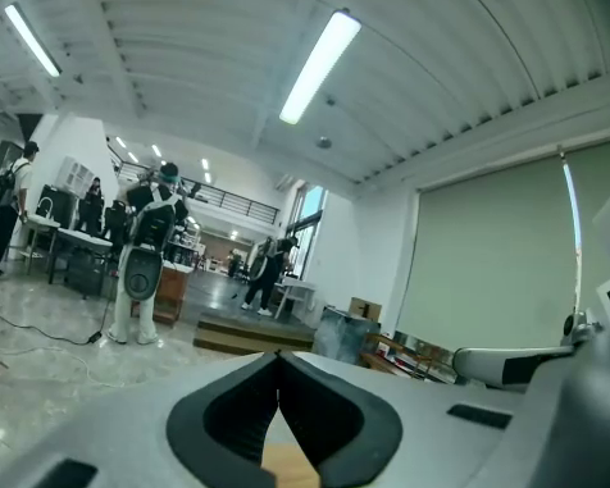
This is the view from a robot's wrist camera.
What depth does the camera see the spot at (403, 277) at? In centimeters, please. 225.5 cm.
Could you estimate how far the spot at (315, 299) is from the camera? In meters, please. Depth: 3.269 m.
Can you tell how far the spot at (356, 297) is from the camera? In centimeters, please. The camera is 267.7 cm from the spot at (356, 297).
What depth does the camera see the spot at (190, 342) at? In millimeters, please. 1733 mm or so.
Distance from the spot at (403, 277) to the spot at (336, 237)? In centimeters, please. I get 164.4 cm.
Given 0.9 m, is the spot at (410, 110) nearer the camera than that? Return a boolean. false
